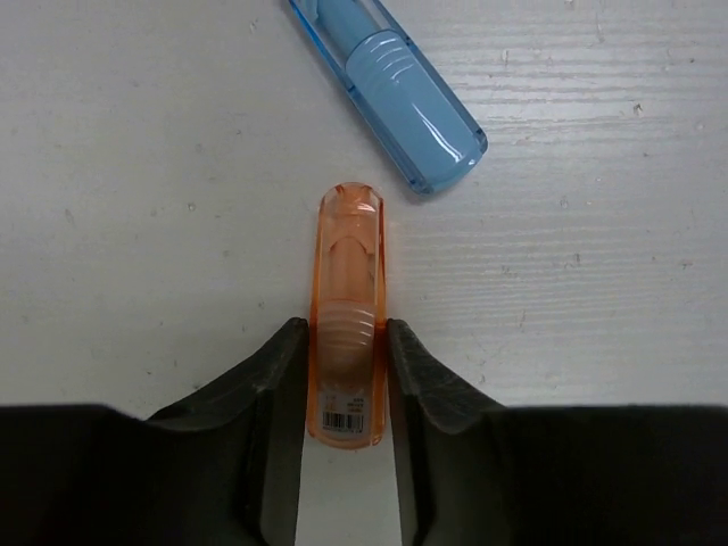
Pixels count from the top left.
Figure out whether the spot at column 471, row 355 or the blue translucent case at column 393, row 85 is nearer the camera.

the blue translucent case at column 393, row 85

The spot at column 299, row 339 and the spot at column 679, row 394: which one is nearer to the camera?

the spot at column 299, row 339

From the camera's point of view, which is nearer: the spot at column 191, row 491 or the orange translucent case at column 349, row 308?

the spot at column 191, row 491

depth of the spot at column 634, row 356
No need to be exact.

around 0.15 m

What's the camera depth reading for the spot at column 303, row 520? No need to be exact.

around 0.16 m

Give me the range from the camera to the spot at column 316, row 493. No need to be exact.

around 0.16 m

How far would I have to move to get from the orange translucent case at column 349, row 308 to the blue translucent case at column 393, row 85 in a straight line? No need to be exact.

around 0.07 m

